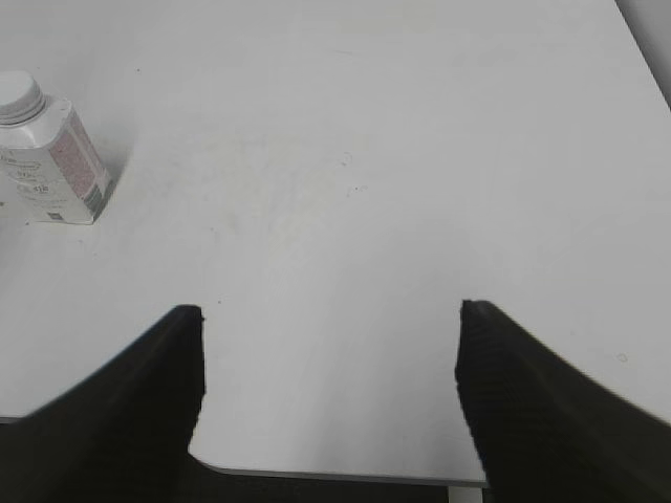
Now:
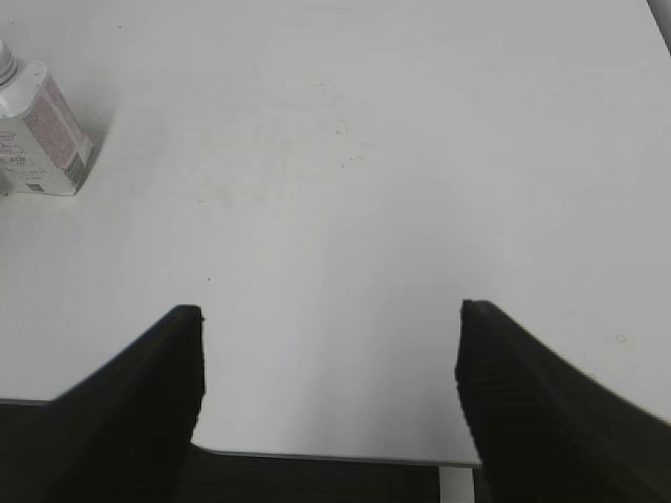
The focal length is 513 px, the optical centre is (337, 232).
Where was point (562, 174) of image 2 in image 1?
[559, 201]
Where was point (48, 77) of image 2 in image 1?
[73, 112]
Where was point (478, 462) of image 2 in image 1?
[483, 477]
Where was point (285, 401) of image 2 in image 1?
[292, 420]
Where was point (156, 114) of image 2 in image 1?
[171, 149]
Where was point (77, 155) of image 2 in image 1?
[96, 186]
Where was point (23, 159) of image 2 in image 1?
[46, 189]
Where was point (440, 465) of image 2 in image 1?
[448, 485]
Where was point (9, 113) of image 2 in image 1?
[36, 144]
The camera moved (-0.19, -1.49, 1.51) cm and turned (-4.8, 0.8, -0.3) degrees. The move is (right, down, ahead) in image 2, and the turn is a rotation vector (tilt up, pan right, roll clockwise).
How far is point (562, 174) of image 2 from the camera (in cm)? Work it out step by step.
In image 1: (559, 201)
Lens distortion: small
Corrected for the turn = (559, 201) rotated by (4.8, -0.8, 0.3) degrees = (553, 159)
Shift in y = 159 − 174 = -15 px
Pixels from centre = 159 − 232 = -73 px
Depth = (focal length × move down − pixels from centre × move ahead) / shift = (513 × (-1.49) − (-73) × 1.51) / (-15) = (-764.37 − (-110.23)) / (-15) = -654.14 / (-15) = 43.6 cm
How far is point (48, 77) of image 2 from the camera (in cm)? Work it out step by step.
In image 1: (73, 112)
Lens distortion: small
Corrected for the turn = (73, 112) rotated by (4.8, -0.8, 0.3) degrees = (58, 63)
Shift in y = 63 − 77 = -14 px
Pixels from centre = 63 − 232 = -169 px
Depth = (focal length × move down − pixels from centre × move ahead) / shift = (513 × (-1.49) − (-169) × 1.51) / (-14) = (-764.37 − (-255.19)) / (-14) = -509.18 / (-14) = 36.4 cm
